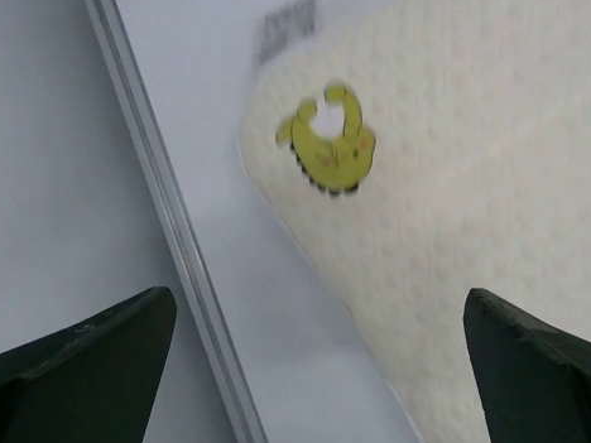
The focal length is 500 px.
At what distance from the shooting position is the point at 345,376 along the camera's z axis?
38.3 centimetres

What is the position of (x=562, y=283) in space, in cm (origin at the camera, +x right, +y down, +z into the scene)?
(13.5, 3.1, 23.7)

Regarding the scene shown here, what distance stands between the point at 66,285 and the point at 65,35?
251 mm

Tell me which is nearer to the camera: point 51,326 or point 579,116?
point 579,116

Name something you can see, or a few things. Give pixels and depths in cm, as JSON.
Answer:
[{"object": "pillow", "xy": [534, 187], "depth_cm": 24.1}]

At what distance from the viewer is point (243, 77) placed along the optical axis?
38.5 centimetres

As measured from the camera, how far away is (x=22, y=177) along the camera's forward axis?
42.4 centimetres

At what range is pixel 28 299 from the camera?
397 mm

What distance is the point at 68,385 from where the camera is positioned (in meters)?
0.096

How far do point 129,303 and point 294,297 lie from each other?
265mm

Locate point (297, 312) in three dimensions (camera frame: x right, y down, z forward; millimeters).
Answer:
(2, 73, 392)

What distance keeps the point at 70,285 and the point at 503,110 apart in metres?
0.368

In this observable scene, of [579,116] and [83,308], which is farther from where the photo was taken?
[83,308]

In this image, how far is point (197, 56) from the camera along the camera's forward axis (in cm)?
39.8

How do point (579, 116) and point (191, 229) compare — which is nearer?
point (579, 116)

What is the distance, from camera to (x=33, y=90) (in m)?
0.459

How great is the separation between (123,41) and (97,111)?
94mm

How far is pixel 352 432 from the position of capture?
0.387 metres
